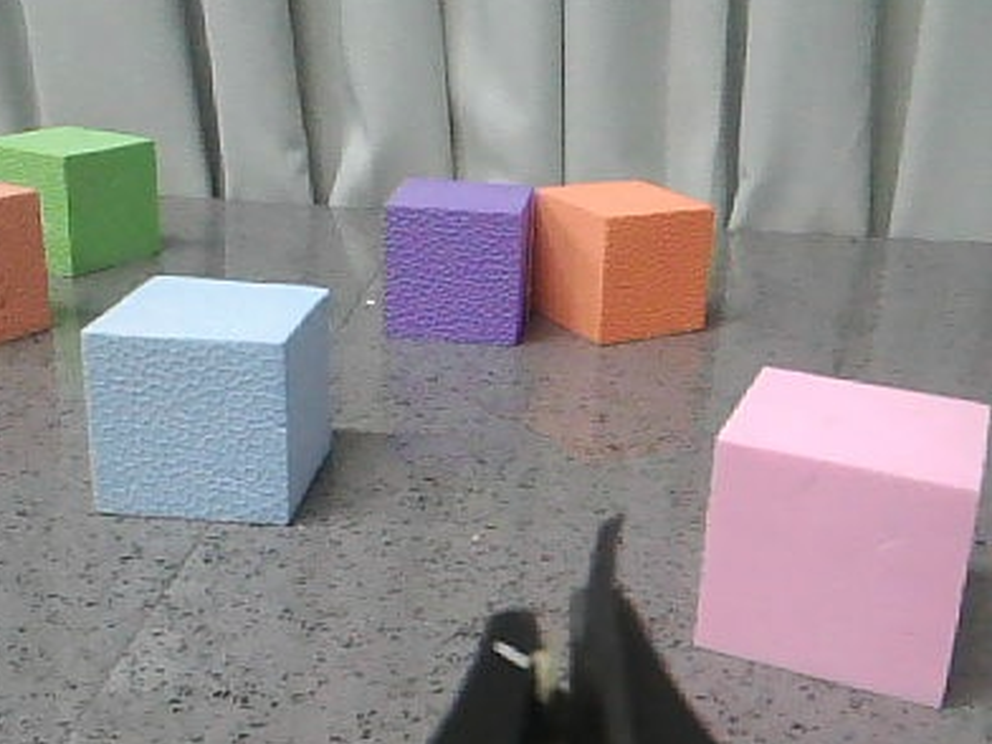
### open gripper how much for the pink cube @ (843, 532) (cm)? Leave out the unit.
6.3

### Range to the pink cube @ (843, 532) (cm)? Leave out the unit.
30.0

